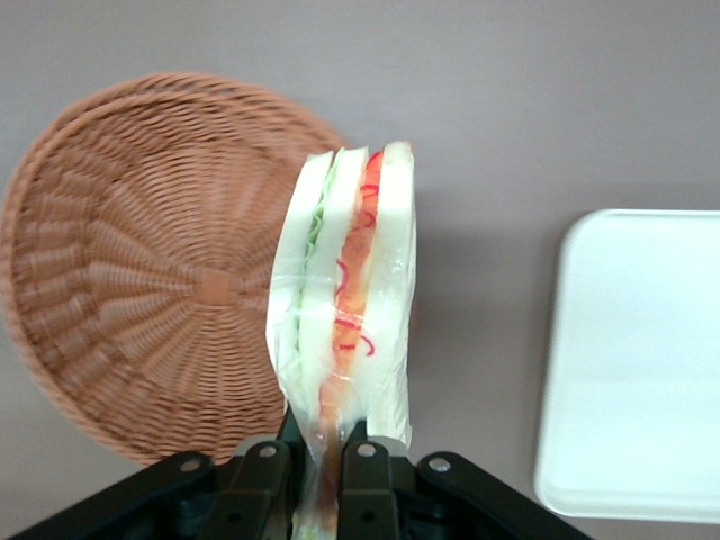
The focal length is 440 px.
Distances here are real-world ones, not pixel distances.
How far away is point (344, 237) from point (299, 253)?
1.6 cm

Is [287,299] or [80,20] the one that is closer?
[287,299]

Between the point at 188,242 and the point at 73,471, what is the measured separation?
26.0 cm

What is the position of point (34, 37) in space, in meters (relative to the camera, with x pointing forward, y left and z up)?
(0.319, 0.241, 0.174)

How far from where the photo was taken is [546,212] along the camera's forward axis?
33.1 centimetres

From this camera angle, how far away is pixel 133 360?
35.9 centimetres

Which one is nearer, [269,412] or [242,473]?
[242,473]

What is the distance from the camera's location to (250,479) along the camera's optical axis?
0.103 meters

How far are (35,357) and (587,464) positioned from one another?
1.482 feet

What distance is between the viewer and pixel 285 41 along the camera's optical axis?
0.311m

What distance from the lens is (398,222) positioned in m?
0.148

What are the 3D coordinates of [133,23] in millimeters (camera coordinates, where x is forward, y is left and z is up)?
(314, 166, 183)

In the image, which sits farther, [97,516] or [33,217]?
[33,217]

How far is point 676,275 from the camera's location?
335 millimetres

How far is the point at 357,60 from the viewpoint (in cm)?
31.2

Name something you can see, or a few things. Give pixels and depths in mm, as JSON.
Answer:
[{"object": "basket", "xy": [136, 270], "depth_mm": 344}, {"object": "sandwich", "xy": [343, 293], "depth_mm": 137}]

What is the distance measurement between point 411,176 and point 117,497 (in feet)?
0.424

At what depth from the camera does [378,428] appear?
0.443 feet
